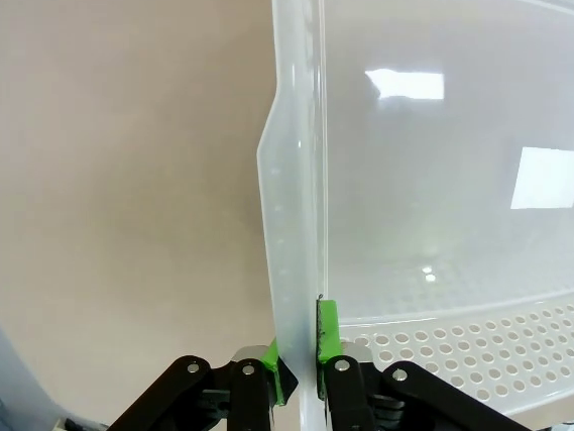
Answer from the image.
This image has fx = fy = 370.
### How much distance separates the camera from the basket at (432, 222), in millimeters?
184 mm

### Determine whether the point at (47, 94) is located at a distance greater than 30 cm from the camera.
No

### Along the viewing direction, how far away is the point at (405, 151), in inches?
6.7 in

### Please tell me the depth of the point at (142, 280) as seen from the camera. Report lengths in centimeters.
24.2 cm

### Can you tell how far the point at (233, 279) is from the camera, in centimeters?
23.1 cm

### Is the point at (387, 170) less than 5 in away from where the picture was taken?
No

